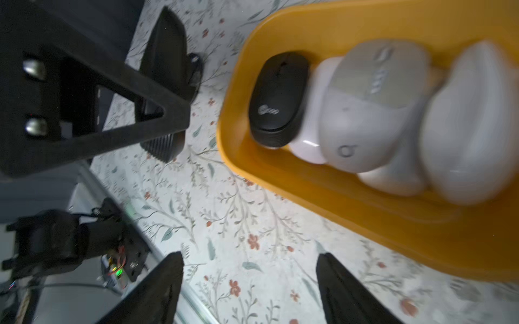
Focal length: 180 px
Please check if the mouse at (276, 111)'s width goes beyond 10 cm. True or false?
False.
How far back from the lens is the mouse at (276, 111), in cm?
Along the camera's viewing axis, the mouse at (276, 111) is 18.3 cm out.
